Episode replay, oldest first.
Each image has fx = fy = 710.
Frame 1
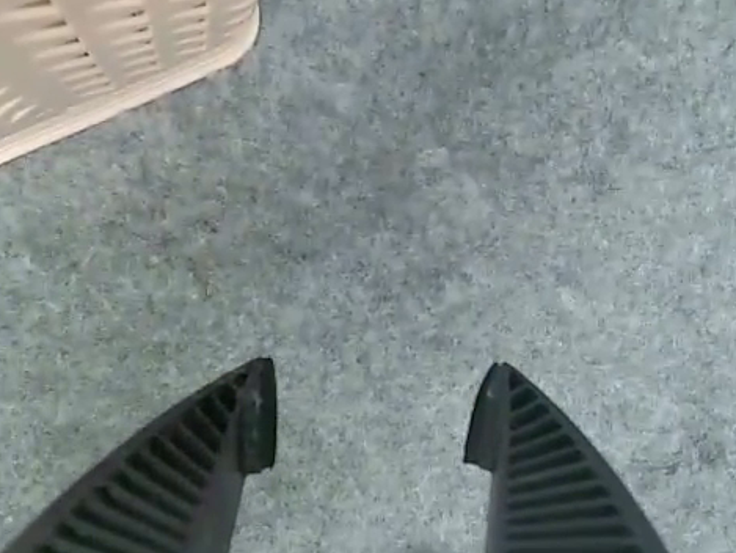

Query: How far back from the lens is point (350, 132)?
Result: ~265 millimeters
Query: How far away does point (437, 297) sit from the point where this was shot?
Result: ~276 millimeters
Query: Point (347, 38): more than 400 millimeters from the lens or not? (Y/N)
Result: N
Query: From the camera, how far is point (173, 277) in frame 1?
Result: ~254 millimeters
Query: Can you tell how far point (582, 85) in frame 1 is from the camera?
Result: ~285 millimeters
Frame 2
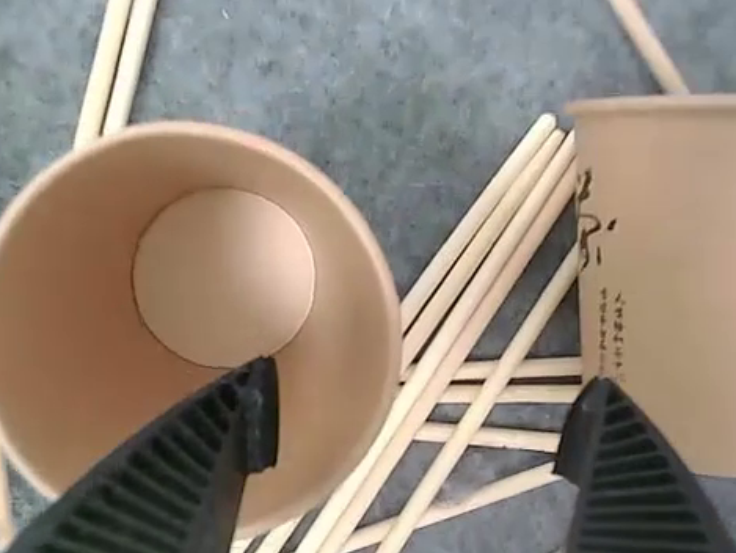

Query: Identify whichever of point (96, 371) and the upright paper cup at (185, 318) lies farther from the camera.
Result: the upright paper cup at (185, 318)
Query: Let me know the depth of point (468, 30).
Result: ~212 millimeters
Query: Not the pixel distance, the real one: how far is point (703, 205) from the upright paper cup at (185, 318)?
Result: ~137 millimeters
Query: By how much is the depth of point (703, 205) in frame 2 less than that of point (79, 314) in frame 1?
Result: 98 millimeters
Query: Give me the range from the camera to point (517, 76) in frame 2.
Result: ~215 millimeters
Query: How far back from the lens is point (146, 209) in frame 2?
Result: ~187 millimeters
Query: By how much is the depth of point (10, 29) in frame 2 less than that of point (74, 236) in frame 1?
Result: 51 millimeters
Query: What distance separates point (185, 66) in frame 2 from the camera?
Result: ~202 millimeters
